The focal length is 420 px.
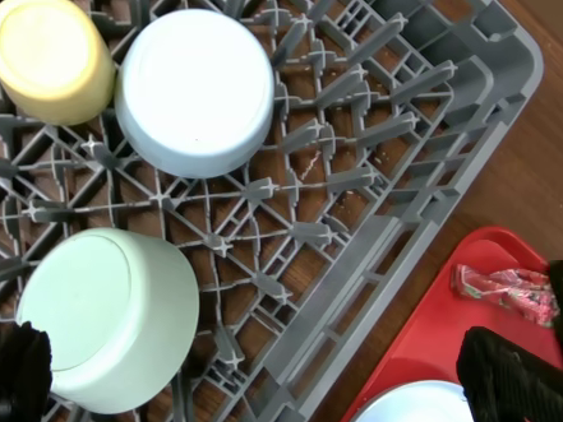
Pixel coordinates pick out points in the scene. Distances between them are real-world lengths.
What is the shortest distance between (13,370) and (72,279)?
18.2 cm

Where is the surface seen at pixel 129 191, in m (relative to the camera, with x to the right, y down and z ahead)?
(-0.126, -0.016, 0.335)

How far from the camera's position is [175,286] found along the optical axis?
0.249 meters

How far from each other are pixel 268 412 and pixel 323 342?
0.209 feet

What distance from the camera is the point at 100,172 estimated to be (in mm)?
322

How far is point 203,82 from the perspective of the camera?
264 millimetres

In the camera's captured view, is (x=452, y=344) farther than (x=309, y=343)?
Yes

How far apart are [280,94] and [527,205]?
288mm

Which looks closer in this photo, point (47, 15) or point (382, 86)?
point (47, 15)

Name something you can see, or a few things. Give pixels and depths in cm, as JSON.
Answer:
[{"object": "yellow cup", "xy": [47, 52], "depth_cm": 21.1}]

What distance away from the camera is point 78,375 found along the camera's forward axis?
222 mm

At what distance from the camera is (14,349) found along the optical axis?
0.080 meters

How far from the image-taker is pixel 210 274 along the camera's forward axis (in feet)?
1.146

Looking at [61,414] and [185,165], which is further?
[61,414]

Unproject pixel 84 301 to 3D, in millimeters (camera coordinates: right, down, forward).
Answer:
(-116, 53, 236)

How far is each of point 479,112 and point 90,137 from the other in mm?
316

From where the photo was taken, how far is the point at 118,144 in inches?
12.83

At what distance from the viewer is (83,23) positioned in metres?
0.214
